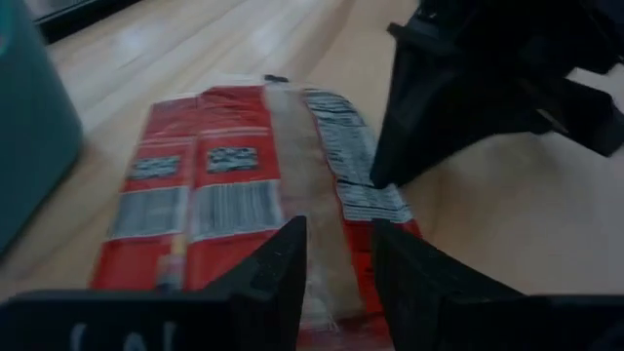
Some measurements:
In mm, what is the displacement from the camera's optical center to the barcode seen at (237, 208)? Use the axes x forward, y left, z up.
(154, 37, -14)
